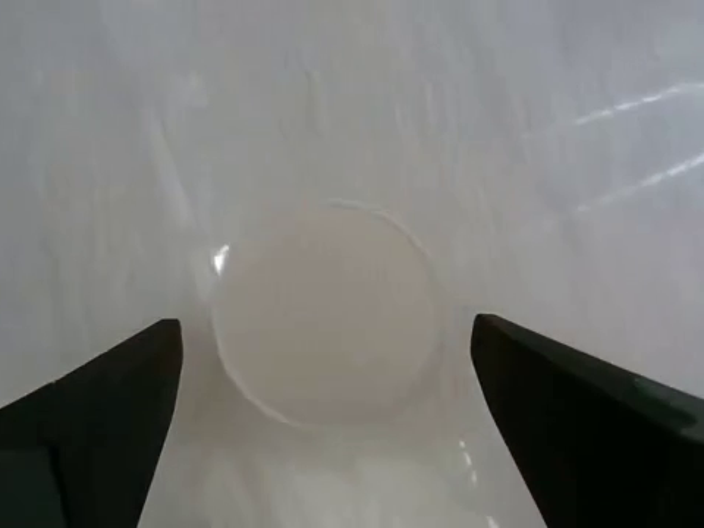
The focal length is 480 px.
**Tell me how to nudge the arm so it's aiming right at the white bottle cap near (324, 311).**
left 0.2 in, up 0.5 in

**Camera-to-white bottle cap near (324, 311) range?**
3.8 in

